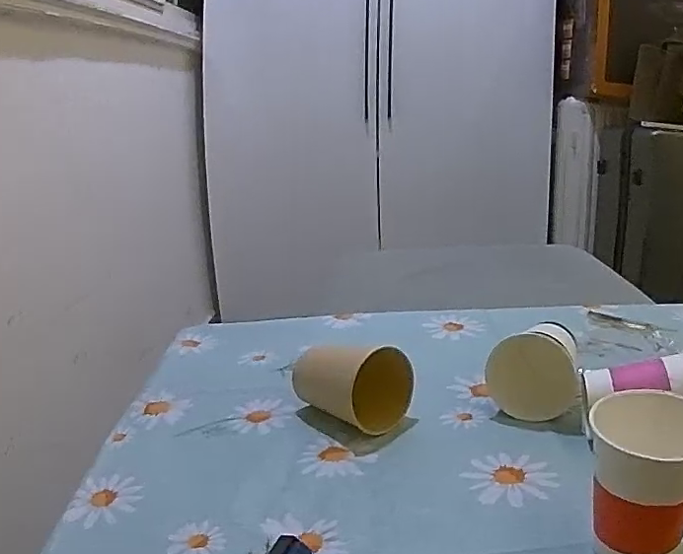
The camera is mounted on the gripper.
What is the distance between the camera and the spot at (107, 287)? 115.6 centimetres.
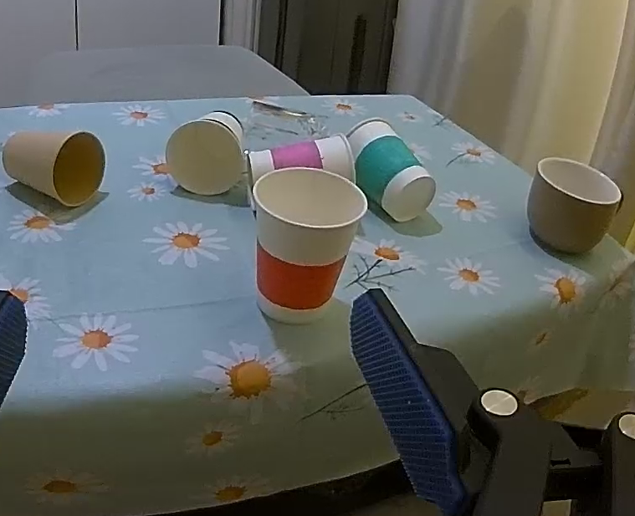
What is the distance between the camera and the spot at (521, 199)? 57.6 centimetres.
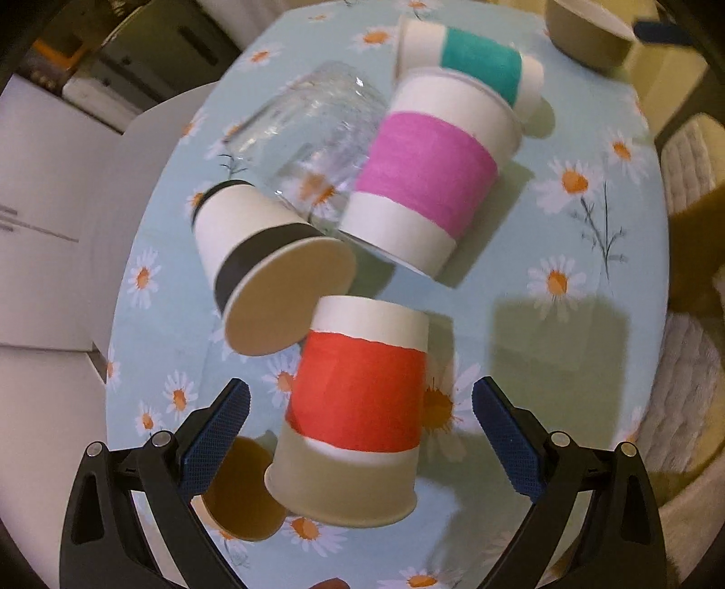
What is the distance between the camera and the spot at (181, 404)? 19.2 centimetres.
